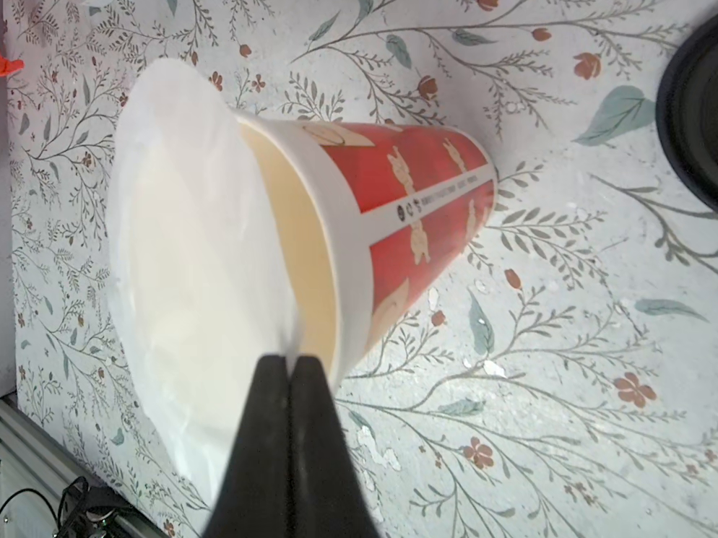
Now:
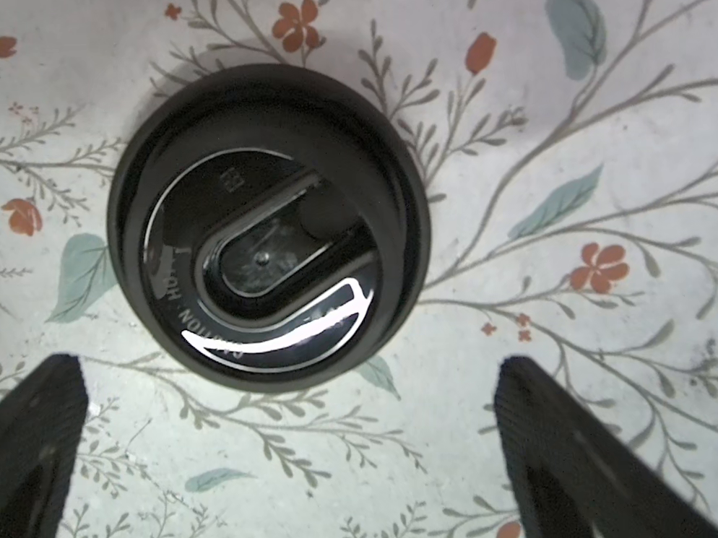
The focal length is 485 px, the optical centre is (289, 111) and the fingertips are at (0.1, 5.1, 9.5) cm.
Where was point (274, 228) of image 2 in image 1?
out of view
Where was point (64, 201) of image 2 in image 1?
[623, 60]
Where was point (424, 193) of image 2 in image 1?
out of view
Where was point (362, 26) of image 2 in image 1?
out of view
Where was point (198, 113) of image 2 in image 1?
out of view
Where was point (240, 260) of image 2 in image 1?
out of view
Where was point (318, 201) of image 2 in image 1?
out of view
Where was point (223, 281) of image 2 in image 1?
out of view
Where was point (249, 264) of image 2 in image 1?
out of view
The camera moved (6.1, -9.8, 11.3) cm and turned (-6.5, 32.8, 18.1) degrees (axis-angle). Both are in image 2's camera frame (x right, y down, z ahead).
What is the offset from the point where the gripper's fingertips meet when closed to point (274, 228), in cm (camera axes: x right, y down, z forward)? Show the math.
Match in image 1: out of view, so can't triangulate
Estimated depth ~ 12.5 cm
Right of the camera ~ -0.4 cm
Down from the camera ~ 2.8 cm
From the fingertips = (right, down, depth) - fingertips = (-0.4, 2.8, 12.5) - (0.1, 5.1, 9.5) = (-0.5, -2.3, 3.0) cm
Would closing now pinch that exact spot? no
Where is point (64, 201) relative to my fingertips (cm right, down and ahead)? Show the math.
Match in image 1: (623, 60)
Lens distortion: small
Corrected for the turn = (623, 60) rotated by (6.5, -32.8, -18.1) degrees = (277, -30)
Parallax in y = -30 - 201 = -231 px
Pixels from centre = -30 - 111 = -141 px
Depth = (focal length * move down - pixels from centre * move ahead) / parallax = (485 * (-9.8) - (-141) * 11.3) / (-231) = (-4753 - (-1593.3)) / (-231) = -3159.7 / (-231) = 13.7 cm
Right of the camera = (x - centre x) * depth / focal length = (64 - 289) * 13.7 / 485 = -6.4 cm
Down from the camera = (y - centre y) * depth / focal length = (201 - 111) * 13.7 / 485 = 2.5 cm
From the fingertips = (right, down, depth) - fingertips = (-6.4, 2.5, 13.7) - (0.1, 5.1, 9.5) = (-6.5, -2.6, 4.2) cm
Would closing now pinch that exact spot? no
